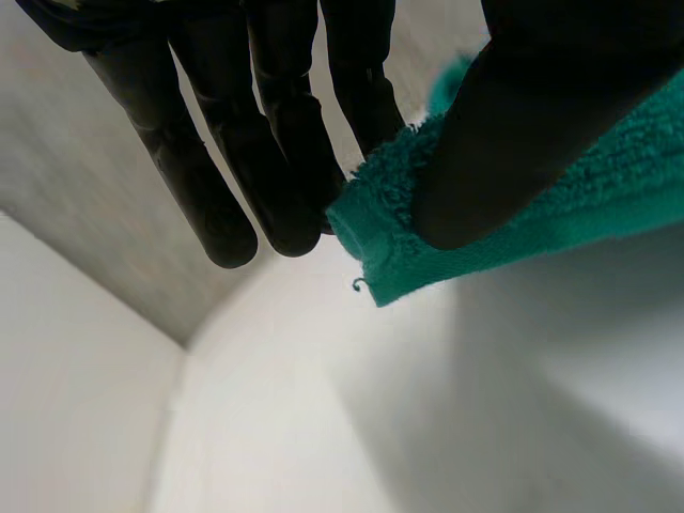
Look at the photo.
- What's the camera's distance to the spot at pixel <166, 327>?
- About 67.4 centimetres.
- How far away does the spot at pixel <278, 310> sit from the point where this was shot?
- I'd estimate 50.5 centimetres.
- Is the spot at pixel <239, 439> or is the spot at pixel <515, 331> the farther one from the camera?
- The spot at pixel <239, 439> is farther.
